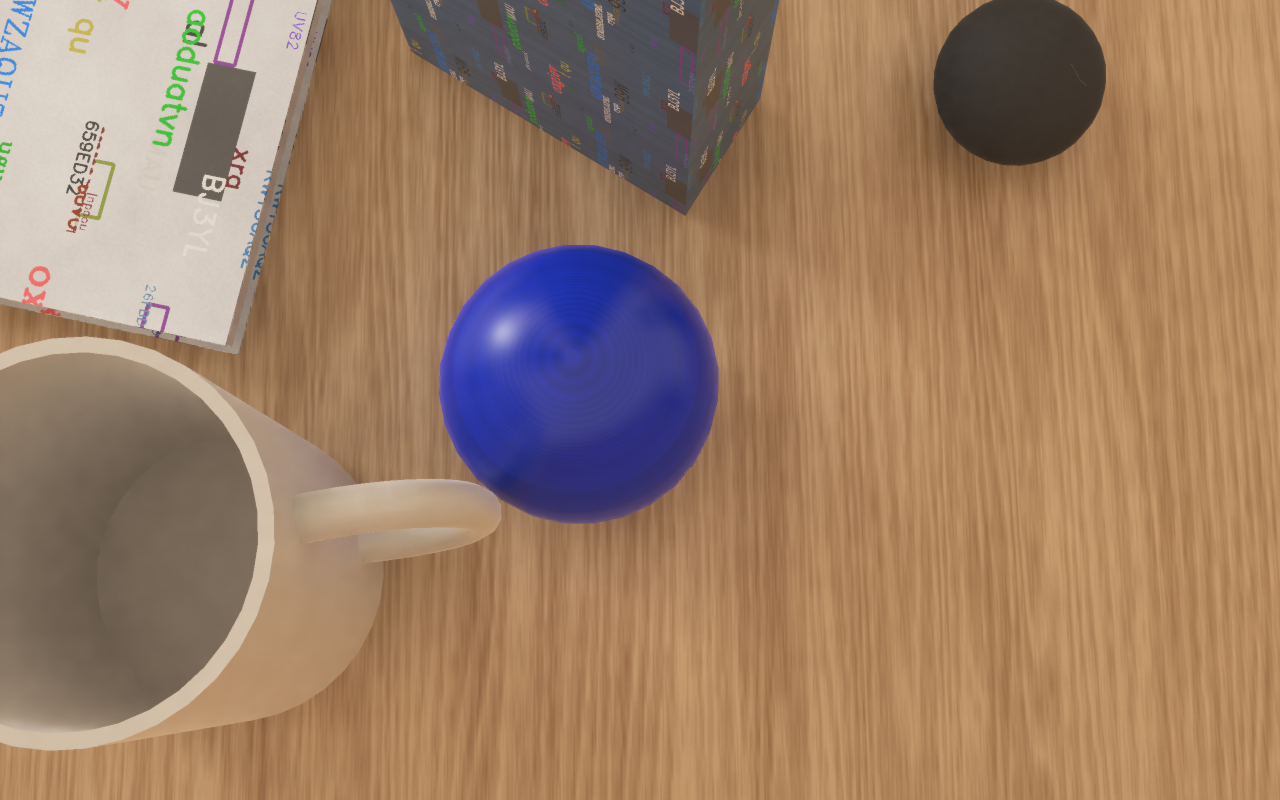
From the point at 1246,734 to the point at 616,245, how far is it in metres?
0.203

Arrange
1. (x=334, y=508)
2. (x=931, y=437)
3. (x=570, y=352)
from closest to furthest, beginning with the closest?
(x=334, y=508)
(x=570, y=352)
(x=931, y=437)

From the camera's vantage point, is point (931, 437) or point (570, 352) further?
point (931, 437)

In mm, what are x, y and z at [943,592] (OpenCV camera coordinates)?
(78, 49, 387)

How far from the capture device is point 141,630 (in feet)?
1.257

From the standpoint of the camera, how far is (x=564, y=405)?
33.0cm

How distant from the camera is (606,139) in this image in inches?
15.00

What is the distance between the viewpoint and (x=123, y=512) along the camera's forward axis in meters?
0.388

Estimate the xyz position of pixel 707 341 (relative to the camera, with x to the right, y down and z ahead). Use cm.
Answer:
(1.6, -1.4, 35.3)

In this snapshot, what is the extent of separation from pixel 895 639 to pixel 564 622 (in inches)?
3.32

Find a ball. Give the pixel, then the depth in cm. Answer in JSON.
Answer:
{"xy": [1019, 80], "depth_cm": 36.7}

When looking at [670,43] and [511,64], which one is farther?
[511,64]

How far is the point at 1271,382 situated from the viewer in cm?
39.5

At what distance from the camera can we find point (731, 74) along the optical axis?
1.129 feet

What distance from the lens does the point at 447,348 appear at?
352 millimetres

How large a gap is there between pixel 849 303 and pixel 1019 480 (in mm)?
64

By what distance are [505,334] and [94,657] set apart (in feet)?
0.427

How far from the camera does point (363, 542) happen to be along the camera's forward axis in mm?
358
